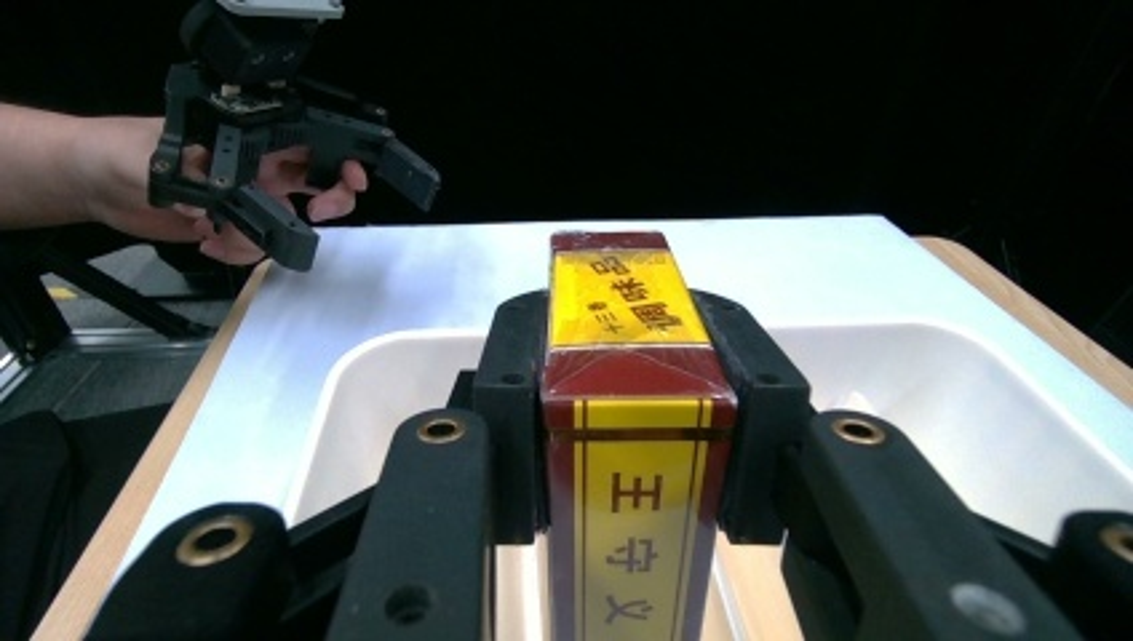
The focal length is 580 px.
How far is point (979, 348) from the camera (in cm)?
20.6
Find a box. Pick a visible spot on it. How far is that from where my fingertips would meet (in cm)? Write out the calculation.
Where the fingertips would meet: at (606, 339), depth ≈ 11.0 cm
Box: at (629, 388), depth ≈ 7.5 cm
Forward = object depth - fingertip depth = 7.5 - 11.0 = -3.5 cm
Right of the fingertips ≈ 0.0 cm
Down from the fingertips ≈ 0.5 cm
Total distance = √(forward² + right² + down²) = √((-3.5)² + 0.0² + 0.5²) = 3.5 cm
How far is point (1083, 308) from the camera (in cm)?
111.5
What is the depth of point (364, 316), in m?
0.361
